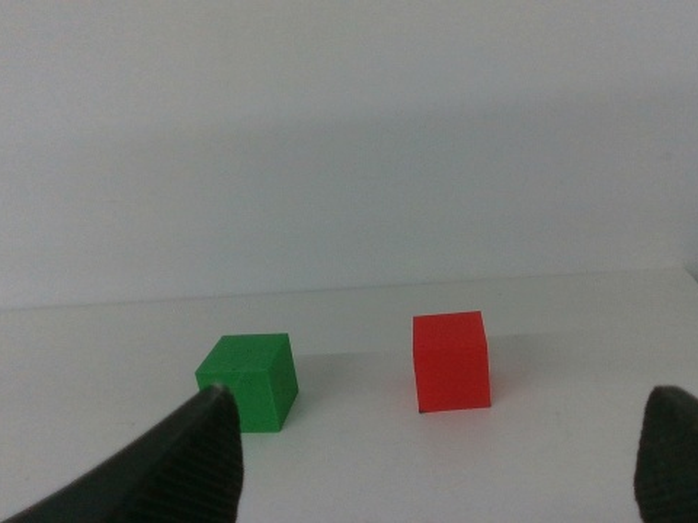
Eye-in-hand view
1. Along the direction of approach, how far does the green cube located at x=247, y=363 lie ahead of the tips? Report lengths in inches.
11.4
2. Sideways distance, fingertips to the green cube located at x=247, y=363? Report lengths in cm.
left 11.1
